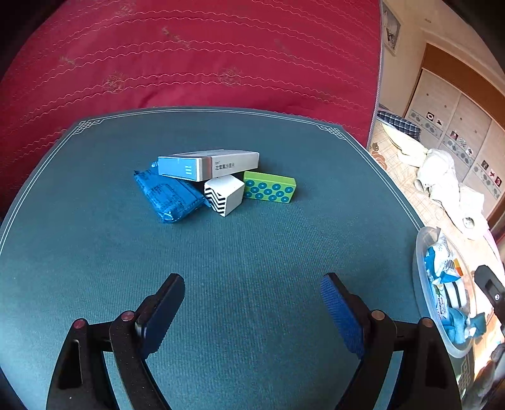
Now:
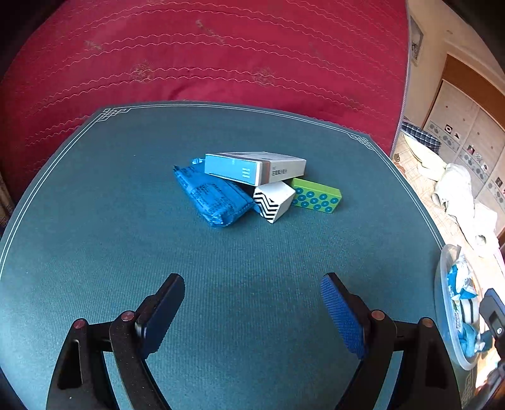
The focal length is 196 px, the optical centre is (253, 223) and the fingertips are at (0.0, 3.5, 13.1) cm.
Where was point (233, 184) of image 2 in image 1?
[184, 182]
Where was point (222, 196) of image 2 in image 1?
[174, 194]
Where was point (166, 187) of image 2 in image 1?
[129, 191]
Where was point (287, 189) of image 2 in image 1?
[235, 182]
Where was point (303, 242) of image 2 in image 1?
[255, 232]
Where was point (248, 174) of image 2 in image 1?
[190, 171]
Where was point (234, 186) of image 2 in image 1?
[185, 184]
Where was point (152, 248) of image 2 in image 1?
[116, 248]
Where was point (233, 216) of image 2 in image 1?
[183, 212]
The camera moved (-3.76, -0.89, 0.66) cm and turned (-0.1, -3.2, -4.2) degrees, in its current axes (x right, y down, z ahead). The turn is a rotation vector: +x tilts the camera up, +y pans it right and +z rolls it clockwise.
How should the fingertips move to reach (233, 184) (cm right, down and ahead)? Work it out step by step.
Same point in image 1: (184, 182)
Lens distortion: too large to triangulate
Estimated depth ~ 19.3 cm
Right of the camera = (x - centre x) * depth / focal length = (233 - 253) * 19.3 / 196 = -2.0 cm
Down from the camera = (y - centre y) * depth / focal length = (184 - 223) * 19.3 / 196 = -3.8 cm
From the fingertips = (right, down, depth) - fingertips = (-2.0, -3.8, 19.3) - (0.0, 3.5, 13.1) = (-2.0, -7.3, 6.2) cm
Would the fingertips close on that exact spot? no
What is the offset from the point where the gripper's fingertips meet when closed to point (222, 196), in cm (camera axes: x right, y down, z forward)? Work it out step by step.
Same point in image 1: (174, 194)
Lens distortion: too large to triangulate
Estimated depth ~ 18.0 cm
Right of the camera = (x - centre x) * depth / focal length = (222 - 253) * 18.0 / 196 = -2.8 cm
Down from the camera = (y - centre y) * depth / focal length = (196 - 223) * 18.0 / 196 = -2.5 cm
From the fingertips = (right, down, depth) - fingertips = (-2.8, -2.5, 18.0) - (0.0, 3.5, 13.1) = (-2.8, -6.0, 4.9) cm
Would the fingertips close on that exact spot? no
